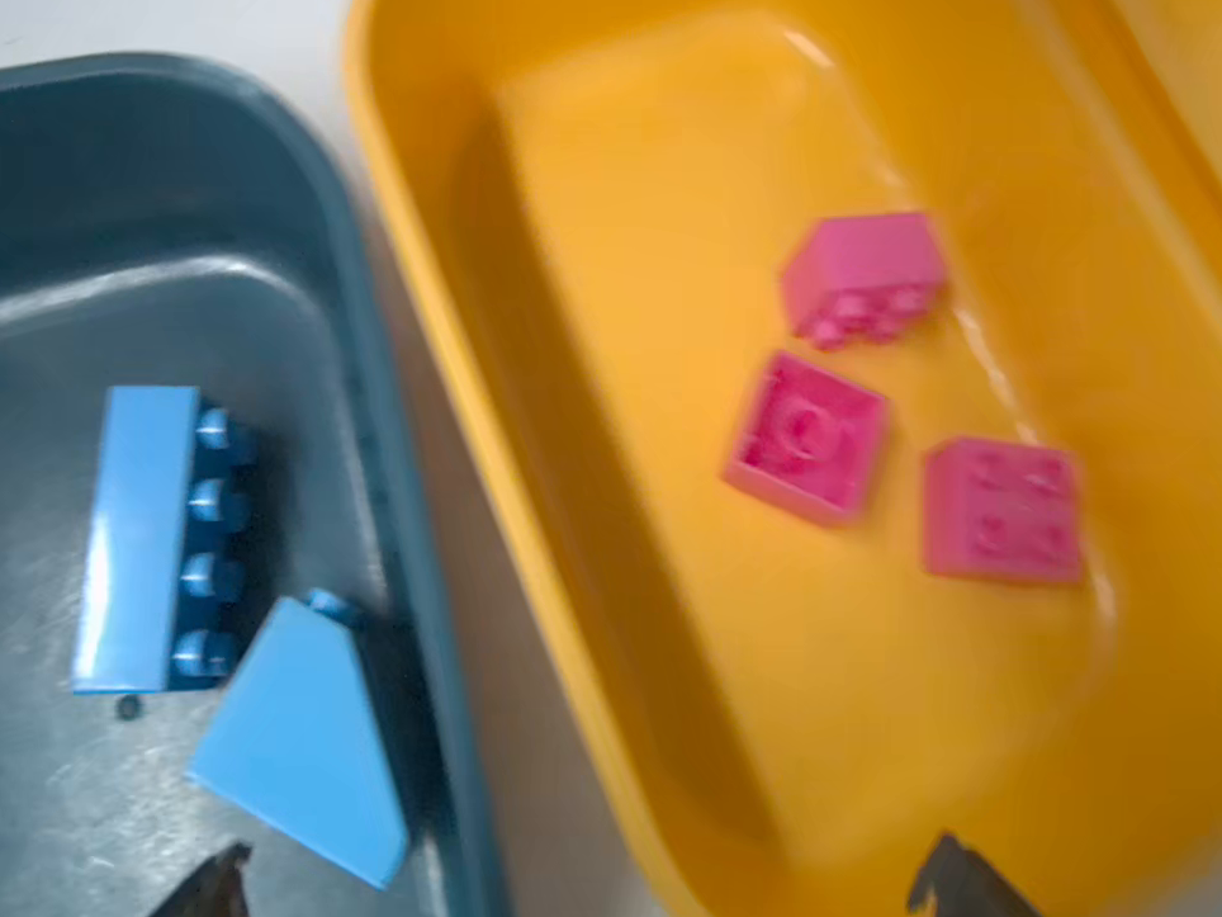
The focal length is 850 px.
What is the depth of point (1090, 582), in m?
0.233
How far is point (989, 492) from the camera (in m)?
0.219
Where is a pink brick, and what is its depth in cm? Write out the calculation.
Pixel: (816, 422)
Edge pixels: (781, 508), (837, 377)
Size in the image = √((837 - 781)² + (508 - 377)²) = 142 px
True size ≈ 3.5 cm
Depth = focal length · true size / size in the image = 850 · 3.5 / 142 = 21.0 cm
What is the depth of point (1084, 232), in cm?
21.2
